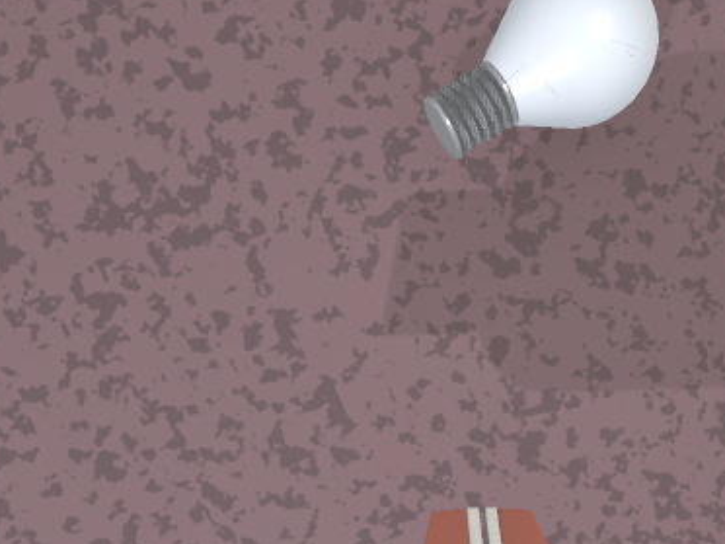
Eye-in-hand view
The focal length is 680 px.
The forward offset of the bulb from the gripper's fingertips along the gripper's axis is 0.048 m.
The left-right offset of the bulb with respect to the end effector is 0.015 m right.
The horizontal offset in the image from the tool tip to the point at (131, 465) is 0.073 m left.
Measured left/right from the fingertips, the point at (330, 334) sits 0.030 m left.
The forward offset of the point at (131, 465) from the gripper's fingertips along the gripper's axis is 0.029 m.
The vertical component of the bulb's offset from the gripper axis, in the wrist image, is 0.068 m up.
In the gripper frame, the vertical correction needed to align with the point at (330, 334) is 0.012 m up.
